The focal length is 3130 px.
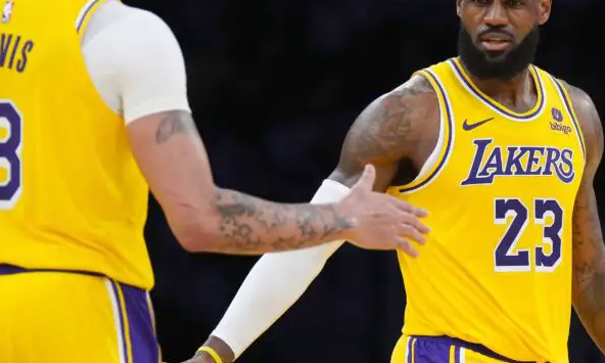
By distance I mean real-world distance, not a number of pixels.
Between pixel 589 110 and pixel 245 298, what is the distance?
155 cm

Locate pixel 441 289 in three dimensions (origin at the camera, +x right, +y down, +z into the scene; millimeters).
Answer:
(451, 350, 10122)

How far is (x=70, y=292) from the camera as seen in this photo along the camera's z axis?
24.4 ft

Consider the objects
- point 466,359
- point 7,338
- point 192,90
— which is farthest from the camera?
point 192,90

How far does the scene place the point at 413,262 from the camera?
10.3 meters

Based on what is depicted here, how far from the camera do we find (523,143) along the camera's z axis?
10430 mm

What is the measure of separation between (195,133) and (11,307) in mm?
601

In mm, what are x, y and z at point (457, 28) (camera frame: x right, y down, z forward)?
(1492, -1477, 30114)

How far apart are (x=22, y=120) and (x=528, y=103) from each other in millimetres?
3640

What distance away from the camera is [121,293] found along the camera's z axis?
7.59 m

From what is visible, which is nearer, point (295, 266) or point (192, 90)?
point (295, 266)

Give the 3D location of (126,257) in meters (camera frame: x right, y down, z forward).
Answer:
(-0.43, 0.18, 7.61)

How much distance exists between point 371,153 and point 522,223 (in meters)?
0.54

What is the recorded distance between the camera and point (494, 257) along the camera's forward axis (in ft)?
33.2

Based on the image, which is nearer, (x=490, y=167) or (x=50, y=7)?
(x=50, y=7)

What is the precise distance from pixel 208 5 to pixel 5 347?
22435 mm

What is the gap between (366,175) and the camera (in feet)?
25.9

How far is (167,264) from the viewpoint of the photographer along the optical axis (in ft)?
84.1

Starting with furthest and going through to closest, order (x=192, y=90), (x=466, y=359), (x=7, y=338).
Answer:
(x=192, y=90), (x=466, y=359), (x=7, y=338)

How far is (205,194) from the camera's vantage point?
24.3 feet

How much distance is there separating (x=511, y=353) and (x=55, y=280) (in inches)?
114

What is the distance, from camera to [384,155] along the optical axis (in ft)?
33.6
